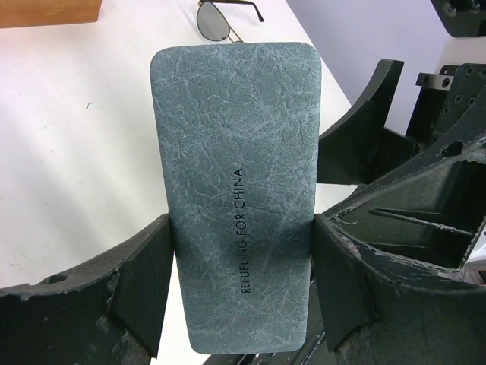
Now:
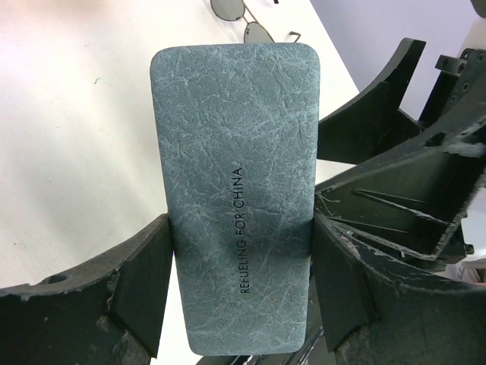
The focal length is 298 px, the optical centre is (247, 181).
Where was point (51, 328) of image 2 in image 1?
on the gripper
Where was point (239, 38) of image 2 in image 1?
hidden
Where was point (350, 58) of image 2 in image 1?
[337, 69]
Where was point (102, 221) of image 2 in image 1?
[95, 239]
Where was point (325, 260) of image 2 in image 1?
on the gripper
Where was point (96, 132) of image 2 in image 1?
[89, 154]
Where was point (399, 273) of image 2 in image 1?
on the gripper
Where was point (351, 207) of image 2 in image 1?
moved
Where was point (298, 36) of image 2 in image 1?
hidden
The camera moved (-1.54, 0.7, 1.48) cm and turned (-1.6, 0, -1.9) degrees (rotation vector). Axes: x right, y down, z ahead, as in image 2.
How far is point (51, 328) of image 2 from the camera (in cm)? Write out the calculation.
Match in image 1: it moves with the camera, so can't triangulate
Estimated depth ≈ 5.3 cm
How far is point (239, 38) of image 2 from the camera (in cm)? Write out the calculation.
Match in image 1: hidden, so can't triangulate
Estimated depth ≈ 46.4 cm
